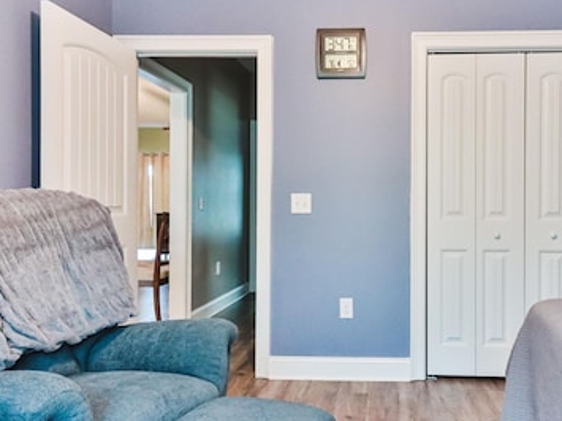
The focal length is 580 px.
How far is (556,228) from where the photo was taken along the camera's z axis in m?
3.09

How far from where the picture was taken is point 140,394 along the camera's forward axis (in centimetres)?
163

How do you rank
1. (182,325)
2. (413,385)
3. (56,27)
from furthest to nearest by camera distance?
(413,385) → (56,27) → (182,325)

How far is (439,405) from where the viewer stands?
2.74 m

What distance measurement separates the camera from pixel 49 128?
2.58 m

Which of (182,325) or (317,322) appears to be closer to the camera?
(182,325)

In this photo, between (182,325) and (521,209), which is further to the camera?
(521,209)

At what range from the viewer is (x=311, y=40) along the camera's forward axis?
10.6ft

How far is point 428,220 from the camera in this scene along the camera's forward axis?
10.5ft

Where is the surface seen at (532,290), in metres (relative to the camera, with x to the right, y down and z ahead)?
(1.41, 0.45, 3.12)

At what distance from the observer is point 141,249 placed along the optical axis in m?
10.1

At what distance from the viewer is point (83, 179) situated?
2.80 metres

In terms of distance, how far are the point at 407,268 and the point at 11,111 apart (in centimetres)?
202

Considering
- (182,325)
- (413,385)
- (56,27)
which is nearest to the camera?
(182,325)

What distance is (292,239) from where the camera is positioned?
326cm

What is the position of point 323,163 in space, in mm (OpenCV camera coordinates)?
(243, -258, 3232)

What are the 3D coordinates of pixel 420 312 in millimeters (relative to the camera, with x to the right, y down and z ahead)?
(769, 562, 3139)

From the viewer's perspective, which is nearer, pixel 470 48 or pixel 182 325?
pixel 182 325

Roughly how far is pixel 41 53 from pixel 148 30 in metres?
0.94

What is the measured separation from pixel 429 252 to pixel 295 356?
95 centimetres

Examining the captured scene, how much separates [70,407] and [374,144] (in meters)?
2.24

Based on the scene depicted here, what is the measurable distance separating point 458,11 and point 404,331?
1.78 m

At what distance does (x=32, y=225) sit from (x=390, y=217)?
1.86m
